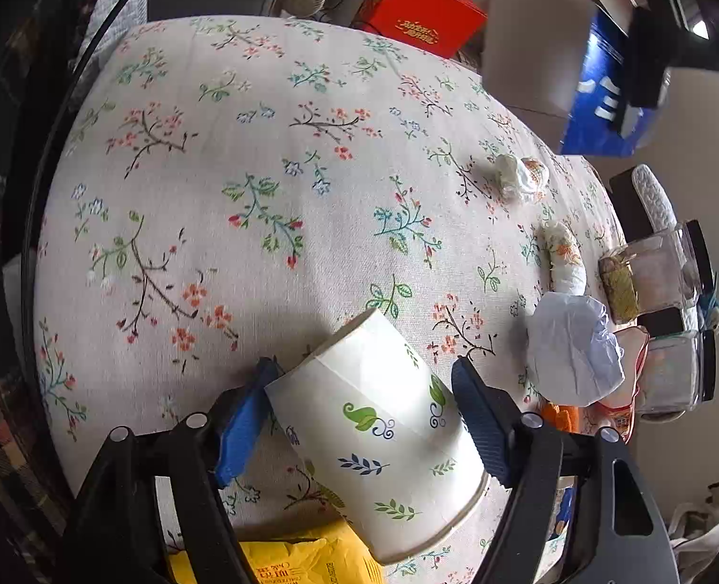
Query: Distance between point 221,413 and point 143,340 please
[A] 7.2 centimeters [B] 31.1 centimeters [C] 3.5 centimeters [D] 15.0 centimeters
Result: A
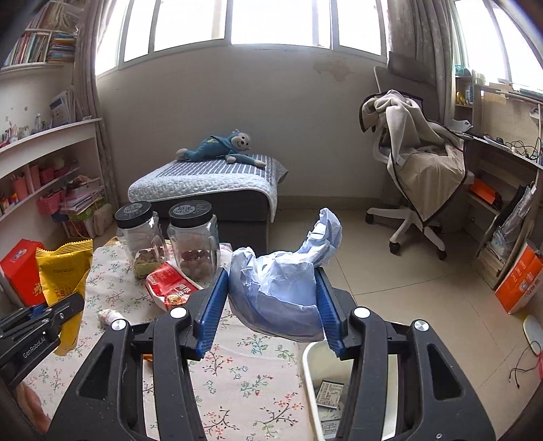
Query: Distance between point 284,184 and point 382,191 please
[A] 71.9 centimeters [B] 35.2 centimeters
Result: A
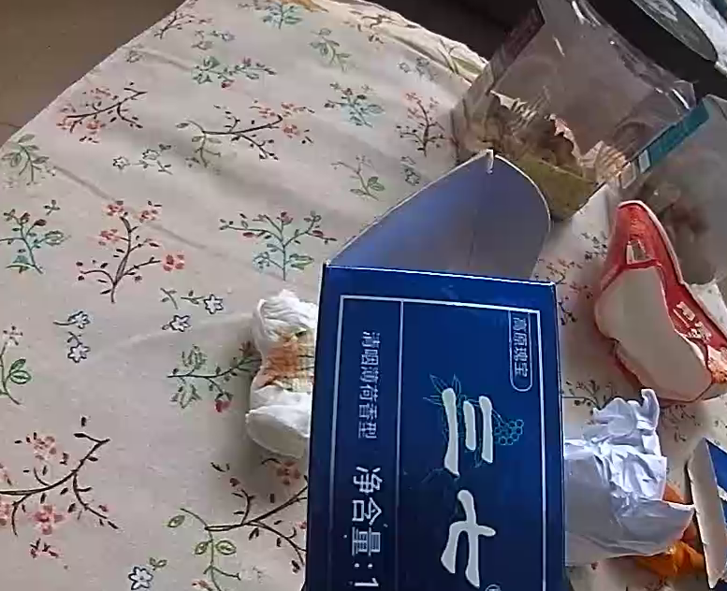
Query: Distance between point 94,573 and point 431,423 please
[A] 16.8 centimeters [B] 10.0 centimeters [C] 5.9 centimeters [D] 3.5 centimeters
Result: A
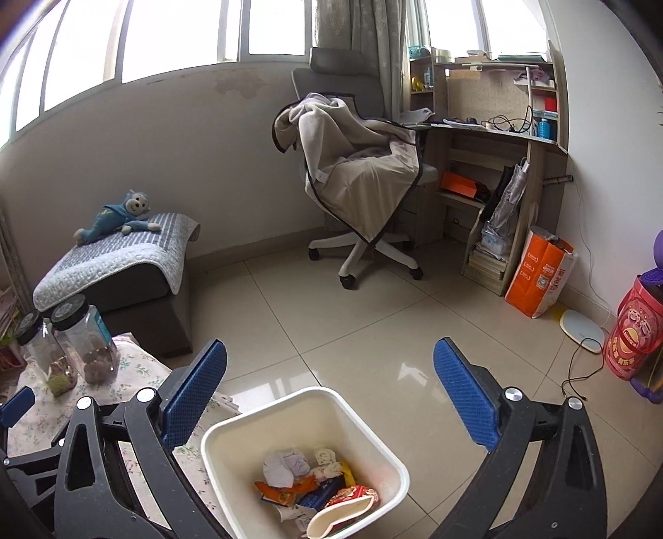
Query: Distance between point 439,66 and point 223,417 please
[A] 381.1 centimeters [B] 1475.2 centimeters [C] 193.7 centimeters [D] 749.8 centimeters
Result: C
